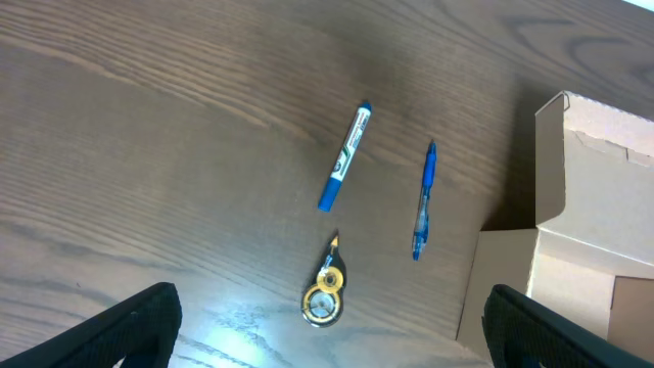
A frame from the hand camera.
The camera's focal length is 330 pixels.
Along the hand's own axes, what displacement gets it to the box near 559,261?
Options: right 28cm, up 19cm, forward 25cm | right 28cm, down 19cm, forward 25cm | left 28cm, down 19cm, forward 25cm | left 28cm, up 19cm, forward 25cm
right 28cm, down 19cm, forward 25cm
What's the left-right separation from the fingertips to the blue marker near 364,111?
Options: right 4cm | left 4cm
right 4cm
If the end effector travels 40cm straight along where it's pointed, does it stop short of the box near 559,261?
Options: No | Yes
No
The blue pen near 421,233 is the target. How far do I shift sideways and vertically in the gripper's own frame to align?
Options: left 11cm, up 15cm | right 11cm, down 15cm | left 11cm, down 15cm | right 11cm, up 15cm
right 11cm, down 15cm
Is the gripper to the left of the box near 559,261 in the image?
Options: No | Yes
Yes
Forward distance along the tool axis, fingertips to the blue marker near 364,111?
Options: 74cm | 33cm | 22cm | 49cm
33cm
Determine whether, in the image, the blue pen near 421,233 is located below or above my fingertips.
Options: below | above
above
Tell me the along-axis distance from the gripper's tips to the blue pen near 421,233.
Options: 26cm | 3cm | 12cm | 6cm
26cm
